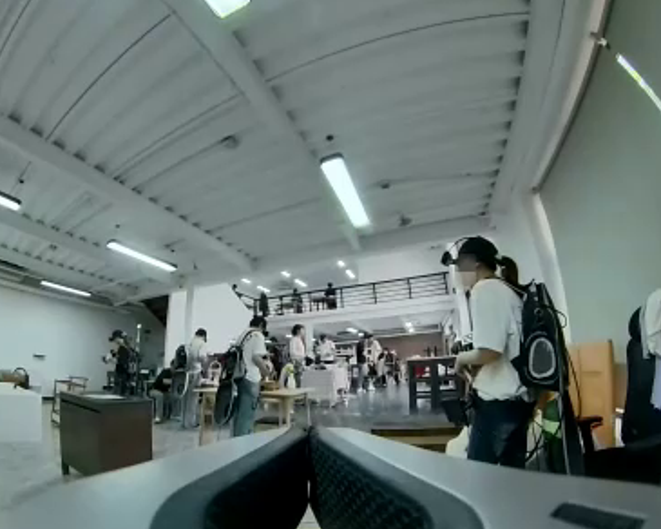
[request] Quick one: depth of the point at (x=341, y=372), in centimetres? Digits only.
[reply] 414.9
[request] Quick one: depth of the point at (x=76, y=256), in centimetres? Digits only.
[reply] 378.4
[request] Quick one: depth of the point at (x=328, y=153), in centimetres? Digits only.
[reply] 271.0
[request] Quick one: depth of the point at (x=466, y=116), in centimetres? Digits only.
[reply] 232.8
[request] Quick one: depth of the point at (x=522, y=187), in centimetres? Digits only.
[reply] 280.3
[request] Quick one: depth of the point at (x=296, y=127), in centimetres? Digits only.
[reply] 236.8
